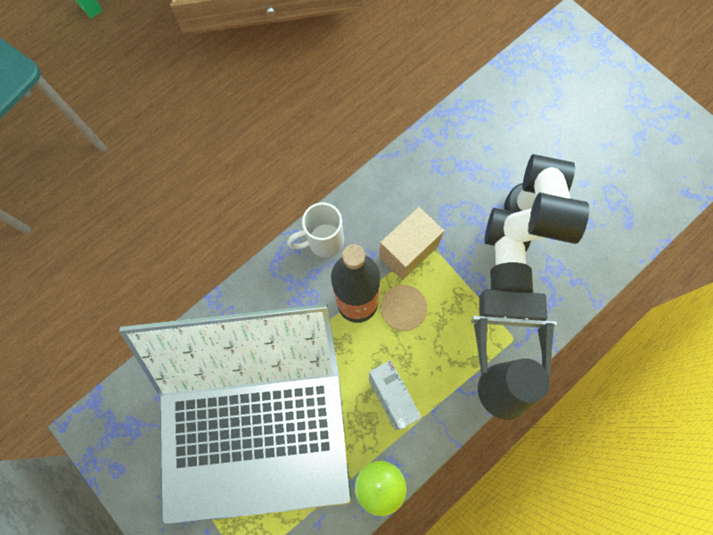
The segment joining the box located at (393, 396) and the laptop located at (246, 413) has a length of 30 cm.
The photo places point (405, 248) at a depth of 99 cm.
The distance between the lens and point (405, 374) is 102 cm.
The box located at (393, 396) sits 83 cm from the camera.
